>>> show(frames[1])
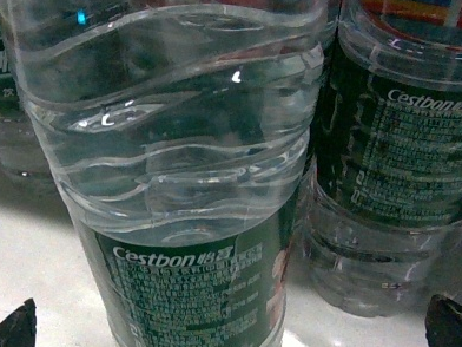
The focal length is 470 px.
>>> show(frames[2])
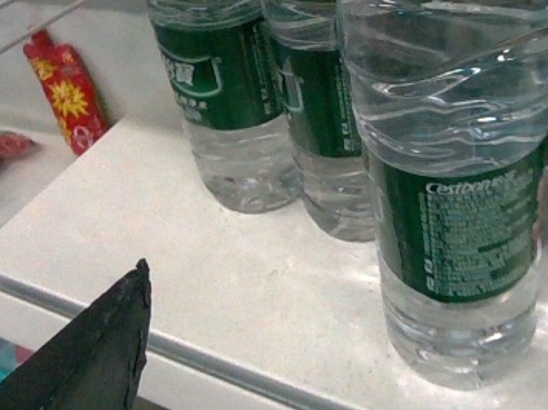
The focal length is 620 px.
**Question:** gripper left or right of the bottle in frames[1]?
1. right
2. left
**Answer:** 2

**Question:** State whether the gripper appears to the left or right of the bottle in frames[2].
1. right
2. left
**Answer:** 2

